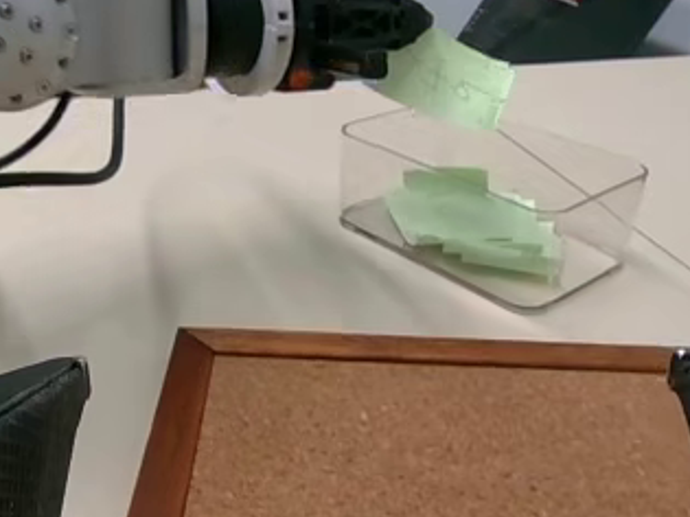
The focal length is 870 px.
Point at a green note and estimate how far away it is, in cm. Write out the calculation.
Position in the image: (456, 77)
Opposite edges: (429, 114), (462, 42)
Apparent size = √((462 - 429)² + (114 - 42)²) = 79 px
Real size ≈ 3.9 cm
Distance from the camera = focal length × real size / apparent size = 870 × 3.9 / 79 = 42.9 cm
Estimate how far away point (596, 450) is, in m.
0.319
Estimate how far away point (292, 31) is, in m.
0.380
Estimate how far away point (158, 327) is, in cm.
38.8
